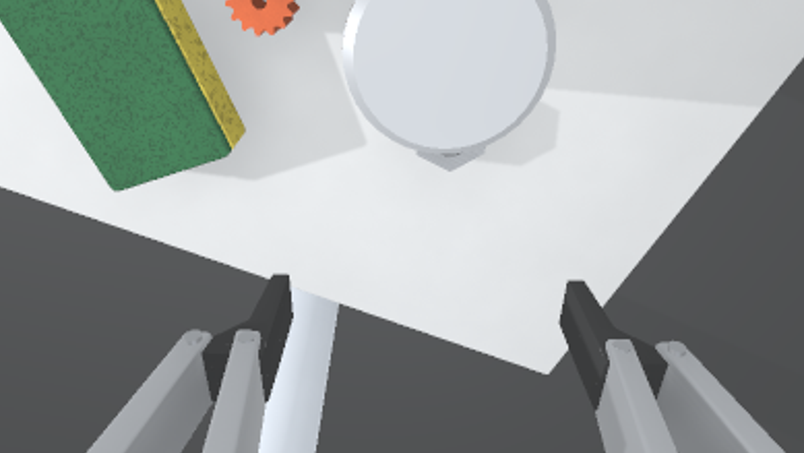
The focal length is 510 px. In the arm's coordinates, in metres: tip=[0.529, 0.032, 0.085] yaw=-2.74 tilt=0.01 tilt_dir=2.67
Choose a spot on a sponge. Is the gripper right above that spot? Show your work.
Sponge: at (120, 58)
Going straight down, the gripper lands at: (415, 139)
Error right in the image ≈ -0.147 m
Error up in the image ≈ 0.055 m
Image right, in the arm's axes = (cos(yaw), sin(yaw)) = (cos(-2.74), sin(-2.74)) = (-0.920, -0.391)
Image up, in the arm's axes = (-sin(yaw), cos(yaw)) = (0.391, -0.920)
Move = error right · image right + error up · image up = -0.147 · (-0.920, -0.391) + 0.055 · (0.391, -0.920) = (0.157, 0.007) m
New position = tip + move = (0.529, 0.032) + (0.157, 0.007) = (0.686, 0.039) m
Length of the move = √(0.157² + 0.007²) = 0.157 m
Lined up (within 0.02 m)? 0.157 ≥ 0.02, so no
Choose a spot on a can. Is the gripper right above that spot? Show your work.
Can: at (447, 44)
Going straight down, the gripper lands at: (415, 139)
Error right in the image ≈ 0.006 m
Error up in the image ≈ 0.080 m
Image right, in the arm's axes = (cos(yaw), sin(yaw)) = (cos(-2.74), sin(-2.74)) = (-0.920, -0.391)
Image up, in the arm's axes = (-sin(yaw), cos(yaw)) = (0.391, -0.920)
Move = error right · image right + error up · image up = 0.006 · (-0.920, -0.391) + 0.080 · (0.391, -0.920) = (0.026, -0.076) m
New position = tip + move = (0.529, 0.032) + (0.026, -0.076) = (0.555, -0.044) m
Length of the move = √(0.026² + (-0.076)²) = 0.080 m
Lined up (within 0.02 m)? 0.080 ≥ 0.02, so no
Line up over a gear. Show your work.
Gear: at (255, 3)
Going straight down, the gripper lands at: (415, 139)
Error right in the image ≈ -0.084 m
Error up in the image ≈ 0.079 m
Image right, in the arm's axes = (cos(yaw), sin(yaw)) = (cos(-2.74), sin(-2.74)) = (-0.920, -0.391)
Image up, in the arm's axes = (-sin(yaw), cos(yaw)) = (0.391, -0.920)
Move = error right · image right + error up · image up = -0.084 · (-0.920, -0.391) + 0.079 · (0.391, -0.920) = (0.108, -0.040) m
New position = tip + move = (0.529, 0.032) + (0.108, -0.040) = (0.637, -0.008) m
Length of the move = √(0.108² + (-0.040)²) = 0.115 m
Lined up already (within 0.02 m)? 0.115 ≥ 0.02, so no
